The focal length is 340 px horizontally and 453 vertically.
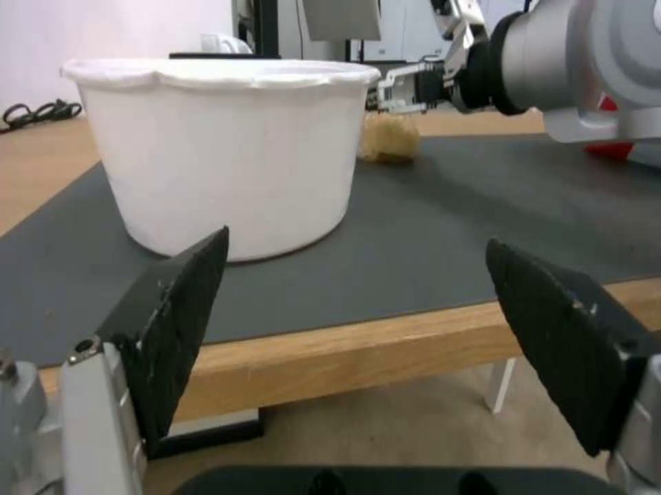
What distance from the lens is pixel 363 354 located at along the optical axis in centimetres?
18.3

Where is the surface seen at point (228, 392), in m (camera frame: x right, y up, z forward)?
(-0.053, -0.056, 0.174)

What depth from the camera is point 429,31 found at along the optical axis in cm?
286.0

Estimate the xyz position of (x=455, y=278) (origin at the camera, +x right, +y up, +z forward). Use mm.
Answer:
(84, -15, 225)

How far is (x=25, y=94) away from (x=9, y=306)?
0.684m

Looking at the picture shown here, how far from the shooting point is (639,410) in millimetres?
70

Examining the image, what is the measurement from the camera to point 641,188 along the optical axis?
15.20 inches

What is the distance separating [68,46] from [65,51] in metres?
0.010

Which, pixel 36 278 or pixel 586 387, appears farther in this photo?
pixel 36 278

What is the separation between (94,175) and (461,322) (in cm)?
39.3

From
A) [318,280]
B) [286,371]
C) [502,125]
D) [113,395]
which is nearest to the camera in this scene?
[113,395]

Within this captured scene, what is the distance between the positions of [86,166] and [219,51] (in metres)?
0.335

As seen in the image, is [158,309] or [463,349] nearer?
[158,309]

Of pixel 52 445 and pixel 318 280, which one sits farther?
pixel 318 280

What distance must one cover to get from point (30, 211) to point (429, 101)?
0.407 metres

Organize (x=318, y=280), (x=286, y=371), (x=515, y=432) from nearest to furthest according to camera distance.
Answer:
(x=286, y=371)
(x=318, y=280)
(x=515, y=432)

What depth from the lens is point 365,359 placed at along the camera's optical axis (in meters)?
0.184

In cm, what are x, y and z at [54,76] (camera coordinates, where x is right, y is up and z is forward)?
(-55.0, 25.8, 66.0)

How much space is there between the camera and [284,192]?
0.738 ft

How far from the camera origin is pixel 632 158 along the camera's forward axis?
1.577 feet

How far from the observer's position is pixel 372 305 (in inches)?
7.94

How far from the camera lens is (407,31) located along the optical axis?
9.248 ft

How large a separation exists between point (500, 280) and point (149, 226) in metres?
0.217
